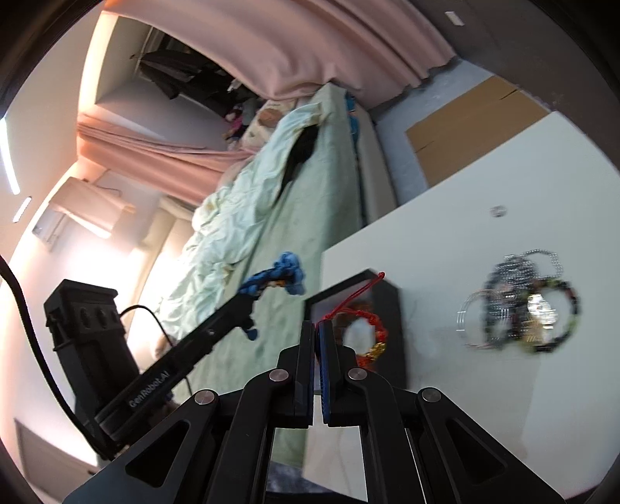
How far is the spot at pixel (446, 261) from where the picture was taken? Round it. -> Around 0.22 m
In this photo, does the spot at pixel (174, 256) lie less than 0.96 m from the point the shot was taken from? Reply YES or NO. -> NO
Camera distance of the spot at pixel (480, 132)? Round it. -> Around 0.68 m
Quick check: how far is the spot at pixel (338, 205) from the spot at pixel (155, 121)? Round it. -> Around 2.20 m
